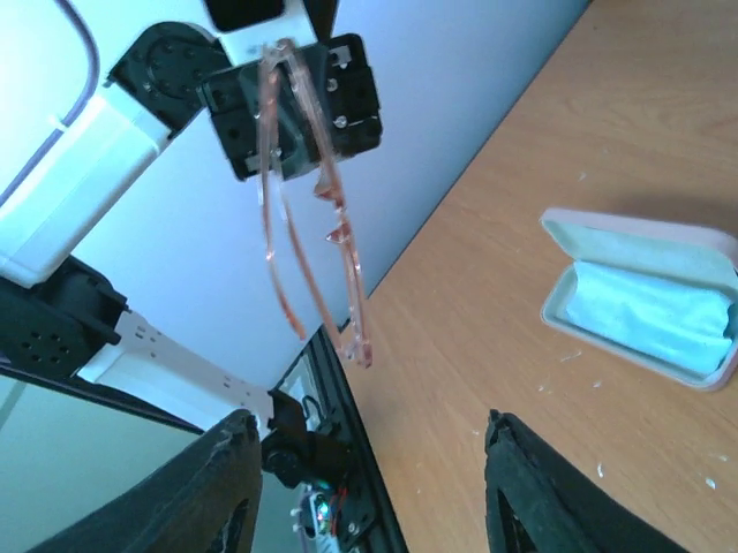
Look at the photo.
Let's figure out how wide the light blue cloth is.
A: 2.4 in B: 7.9 in C: 4.3 in
A
Estimate the physical length of the light blue cloth from the picture.
A: 5.3 in B: 3.1 in C: 1.9 in D: 9.0 in
A
How do the pink case and the light blue cloth compare, which is closer to the camera?
A: the light blue cloth B: the pink case
B
